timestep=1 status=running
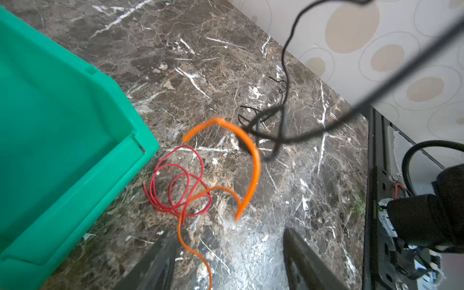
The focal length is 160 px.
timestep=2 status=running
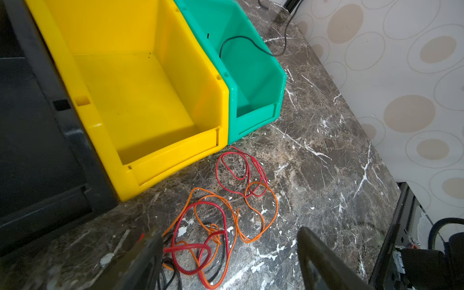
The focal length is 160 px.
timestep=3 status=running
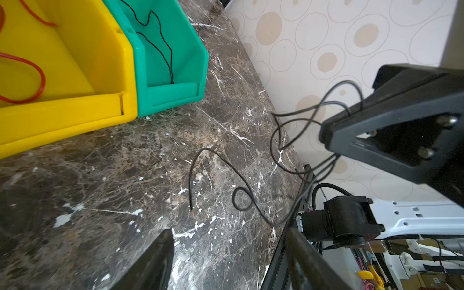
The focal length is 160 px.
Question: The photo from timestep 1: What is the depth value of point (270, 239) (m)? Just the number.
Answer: 0.193

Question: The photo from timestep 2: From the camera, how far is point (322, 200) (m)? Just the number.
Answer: 0.295

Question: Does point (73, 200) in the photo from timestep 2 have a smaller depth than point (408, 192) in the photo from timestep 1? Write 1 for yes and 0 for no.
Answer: 1

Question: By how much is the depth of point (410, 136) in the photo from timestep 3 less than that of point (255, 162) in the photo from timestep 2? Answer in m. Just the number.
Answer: 0.136

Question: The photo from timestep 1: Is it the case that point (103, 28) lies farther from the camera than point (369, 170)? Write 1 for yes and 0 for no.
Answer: 0

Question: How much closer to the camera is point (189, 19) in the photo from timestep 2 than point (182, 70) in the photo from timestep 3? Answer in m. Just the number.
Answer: 0.083

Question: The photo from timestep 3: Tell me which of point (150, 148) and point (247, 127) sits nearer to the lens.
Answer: point (150, 148)

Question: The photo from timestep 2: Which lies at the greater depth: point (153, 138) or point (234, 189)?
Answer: point (234, 189)

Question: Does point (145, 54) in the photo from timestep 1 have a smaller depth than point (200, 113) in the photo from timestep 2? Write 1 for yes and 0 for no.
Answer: 0

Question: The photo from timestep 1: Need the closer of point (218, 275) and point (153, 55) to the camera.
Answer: point (218, 275)

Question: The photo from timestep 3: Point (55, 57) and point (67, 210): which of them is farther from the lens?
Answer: point (55, 57)

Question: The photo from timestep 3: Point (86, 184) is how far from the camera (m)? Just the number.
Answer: 0.151

